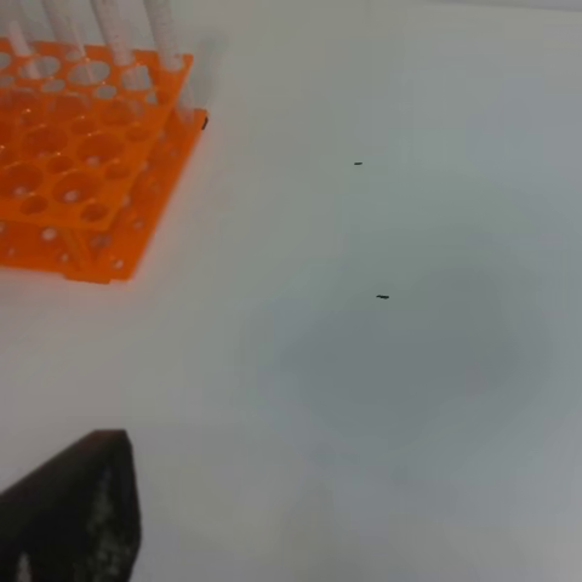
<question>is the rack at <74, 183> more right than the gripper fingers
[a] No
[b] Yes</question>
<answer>a</answer>
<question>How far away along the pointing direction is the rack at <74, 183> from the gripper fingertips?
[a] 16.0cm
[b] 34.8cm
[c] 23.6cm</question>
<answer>b</answer>
